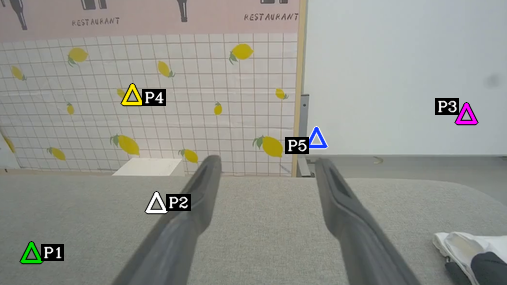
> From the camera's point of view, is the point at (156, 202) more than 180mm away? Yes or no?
Yes.
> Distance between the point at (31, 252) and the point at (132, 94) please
711mm.
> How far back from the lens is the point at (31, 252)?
289mm.
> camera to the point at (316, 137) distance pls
1100mm.
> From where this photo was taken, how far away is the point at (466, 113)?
995mm.
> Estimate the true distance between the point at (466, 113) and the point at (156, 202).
1267mm.
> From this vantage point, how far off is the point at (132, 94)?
901mm.
